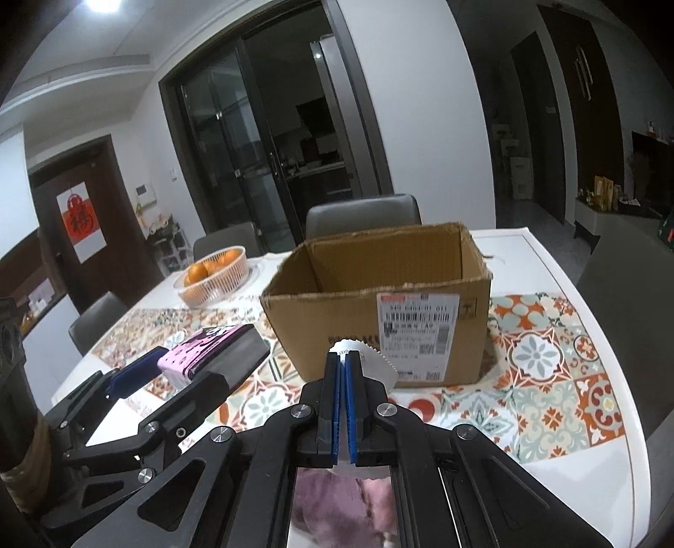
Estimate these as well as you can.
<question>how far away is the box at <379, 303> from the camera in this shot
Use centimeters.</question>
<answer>23.1 cm, roughly.</answer>
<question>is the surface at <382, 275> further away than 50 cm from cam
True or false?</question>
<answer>false</answer>
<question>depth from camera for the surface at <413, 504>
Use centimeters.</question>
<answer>About 4.3 cm from the camera.</answer>
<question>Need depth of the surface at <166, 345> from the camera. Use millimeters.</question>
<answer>It's roughly 535 mm from the lens.</answer>
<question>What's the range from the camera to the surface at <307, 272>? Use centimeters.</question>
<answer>Around 38.7 cm.</answer>
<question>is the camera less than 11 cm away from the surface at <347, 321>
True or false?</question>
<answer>false</answer>
